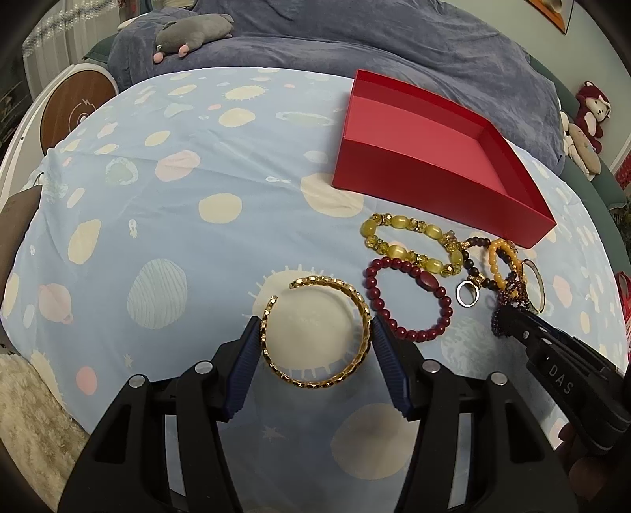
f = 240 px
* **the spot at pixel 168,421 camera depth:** 9.1 cm.
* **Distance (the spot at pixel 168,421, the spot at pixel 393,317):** 14.9 cm.
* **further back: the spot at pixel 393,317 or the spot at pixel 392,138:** The spot at pixel 392,138.
